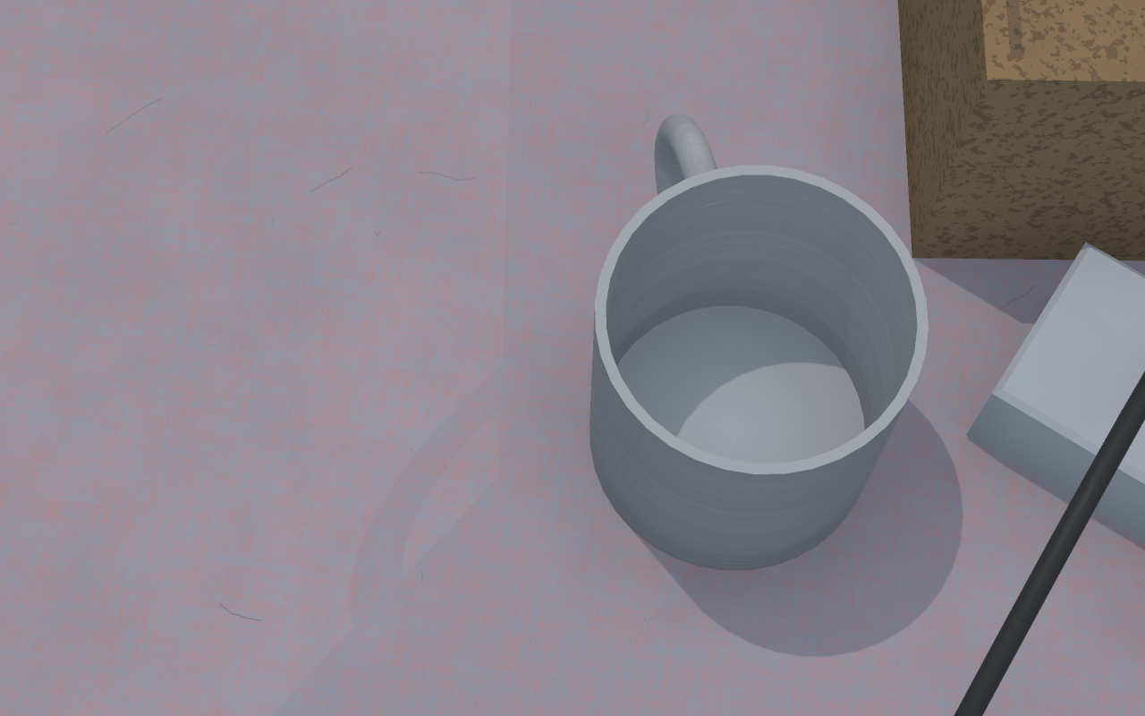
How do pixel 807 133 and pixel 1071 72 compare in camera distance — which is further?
pixel 807 133

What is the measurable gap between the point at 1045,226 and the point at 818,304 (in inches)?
3.08

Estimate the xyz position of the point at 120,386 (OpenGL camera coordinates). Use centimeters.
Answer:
(-14.4, -0.9, -62.2)

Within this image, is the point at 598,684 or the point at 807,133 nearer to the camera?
the point at 598,684

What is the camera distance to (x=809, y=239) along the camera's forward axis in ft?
1.868

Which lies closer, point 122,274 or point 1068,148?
point 1068,148

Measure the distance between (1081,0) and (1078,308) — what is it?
13.9 centimetres

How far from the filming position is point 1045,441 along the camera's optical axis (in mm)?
585

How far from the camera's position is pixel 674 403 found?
24.28 inches

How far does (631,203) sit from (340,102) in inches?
4.13

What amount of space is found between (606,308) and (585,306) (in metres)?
0.108

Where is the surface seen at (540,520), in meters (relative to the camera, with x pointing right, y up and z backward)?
(-0.010, -0.051, -0.607)

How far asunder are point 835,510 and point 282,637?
0.565ft

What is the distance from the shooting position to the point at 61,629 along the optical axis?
594 mm

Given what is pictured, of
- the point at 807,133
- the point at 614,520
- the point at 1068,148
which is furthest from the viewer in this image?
the point at 807,133

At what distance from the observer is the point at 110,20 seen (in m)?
0.669

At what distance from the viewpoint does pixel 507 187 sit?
648 mm

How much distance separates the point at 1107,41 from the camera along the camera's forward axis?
66.5 centimetres

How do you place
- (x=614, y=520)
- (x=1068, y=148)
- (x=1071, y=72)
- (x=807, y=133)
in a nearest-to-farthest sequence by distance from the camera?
(x=1071, y=72) → (x=1068, y=148) → (x=614, y=520) → (x=807, y=133)

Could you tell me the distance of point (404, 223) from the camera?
2.109 ft

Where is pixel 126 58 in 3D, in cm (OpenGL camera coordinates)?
(-15.2, 10.2, -66.4)

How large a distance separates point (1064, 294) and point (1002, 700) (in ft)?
0.406

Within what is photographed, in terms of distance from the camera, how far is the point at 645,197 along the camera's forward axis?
0.647 m
